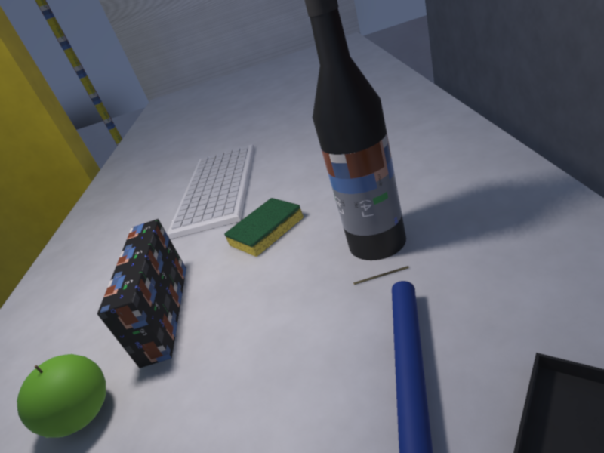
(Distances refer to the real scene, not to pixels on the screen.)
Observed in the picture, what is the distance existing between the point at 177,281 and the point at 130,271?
96 millimetres

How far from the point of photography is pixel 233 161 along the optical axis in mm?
886

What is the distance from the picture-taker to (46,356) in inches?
21.97

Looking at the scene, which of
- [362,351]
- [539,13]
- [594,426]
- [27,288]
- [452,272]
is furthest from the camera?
[539,13]

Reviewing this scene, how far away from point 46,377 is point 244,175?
0.494m

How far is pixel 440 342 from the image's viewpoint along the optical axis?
0.406 metres

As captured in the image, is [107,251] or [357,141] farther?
[107,251]

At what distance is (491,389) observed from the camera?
354 mm

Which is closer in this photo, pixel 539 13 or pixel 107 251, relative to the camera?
pixel 107 251

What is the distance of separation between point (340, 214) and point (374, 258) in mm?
71

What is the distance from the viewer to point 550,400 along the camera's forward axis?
1.086ft

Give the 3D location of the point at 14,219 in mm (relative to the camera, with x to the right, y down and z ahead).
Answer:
(-811, -20, 1195)

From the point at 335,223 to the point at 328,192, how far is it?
9.3 cm

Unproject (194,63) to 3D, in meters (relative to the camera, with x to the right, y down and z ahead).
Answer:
(-0.427, -0.646, 1.679)

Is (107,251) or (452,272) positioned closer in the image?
(452,272)

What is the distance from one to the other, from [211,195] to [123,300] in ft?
1.183

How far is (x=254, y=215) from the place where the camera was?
0.657m

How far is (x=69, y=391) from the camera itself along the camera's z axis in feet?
1.340

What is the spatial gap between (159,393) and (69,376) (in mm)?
90

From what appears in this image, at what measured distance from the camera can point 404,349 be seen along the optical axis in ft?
1.248

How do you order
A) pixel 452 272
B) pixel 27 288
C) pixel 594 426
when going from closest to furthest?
1. pixel 594 426
2. pixel 452 272
3. pixel 27 288

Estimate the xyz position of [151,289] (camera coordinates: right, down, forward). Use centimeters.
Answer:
(-17.5, 7.3, 49.3)

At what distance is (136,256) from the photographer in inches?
20.29
